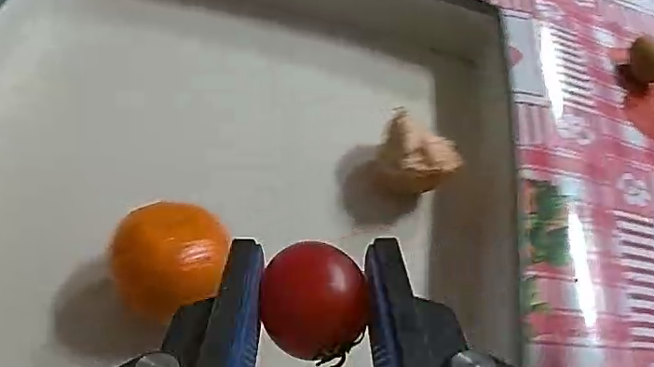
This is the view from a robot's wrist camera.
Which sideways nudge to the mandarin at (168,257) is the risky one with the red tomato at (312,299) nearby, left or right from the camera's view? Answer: right
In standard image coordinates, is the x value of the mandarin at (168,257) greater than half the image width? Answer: no
